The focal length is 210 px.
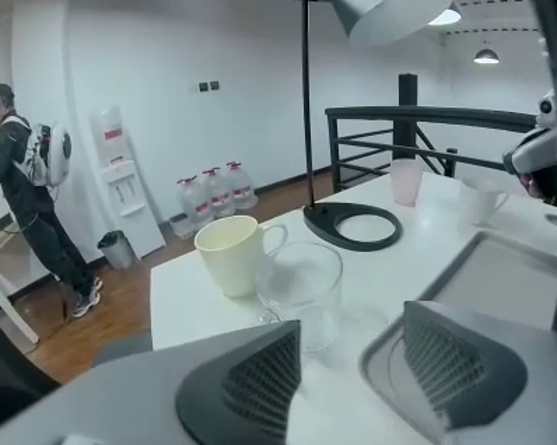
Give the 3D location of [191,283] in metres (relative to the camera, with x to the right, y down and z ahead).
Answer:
(-0.145, 0.098, 0.350)

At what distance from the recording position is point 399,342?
17.0cm

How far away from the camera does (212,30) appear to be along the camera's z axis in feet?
5.765

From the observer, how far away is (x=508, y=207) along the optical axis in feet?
0.988

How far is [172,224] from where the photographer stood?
209.9 centimetres

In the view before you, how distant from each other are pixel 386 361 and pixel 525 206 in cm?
53.1

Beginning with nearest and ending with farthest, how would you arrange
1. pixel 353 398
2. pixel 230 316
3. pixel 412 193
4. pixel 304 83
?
pixel 353 398 → pixel 230 316 → pixel 304 83 → pixel 412 193

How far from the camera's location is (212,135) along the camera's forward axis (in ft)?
7.206

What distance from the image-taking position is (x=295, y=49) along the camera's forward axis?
6.908 feet

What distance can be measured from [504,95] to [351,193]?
4.461 m

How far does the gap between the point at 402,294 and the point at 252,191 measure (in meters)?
2.333

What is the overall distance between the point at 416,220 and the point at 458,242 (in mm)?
102

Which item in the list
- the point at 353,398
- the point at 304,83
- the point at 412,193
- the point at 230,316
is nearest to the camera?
the point at 353,398

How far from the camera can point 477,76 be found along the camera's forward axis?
221.0 cm

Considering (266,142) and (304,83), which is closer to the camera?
(304,83)

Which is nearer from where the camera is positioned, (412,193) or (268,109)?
(412,193)

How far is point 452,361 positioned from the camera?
0.058 m

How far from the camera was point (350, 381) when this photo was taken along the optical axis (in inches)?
6.72

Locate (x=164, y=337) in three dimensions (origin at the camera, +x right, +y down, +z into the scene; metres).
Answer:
(-0.157, 0.149, 0.265)

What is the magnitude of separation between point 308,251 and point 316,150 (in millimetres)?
2733

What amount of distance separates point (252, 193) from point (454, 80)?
14.266 feet

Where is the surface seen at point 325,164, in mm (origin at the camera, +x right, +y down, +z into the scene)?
(631, -818, 2841)

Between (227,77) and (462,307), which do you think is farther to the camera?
(227,77)
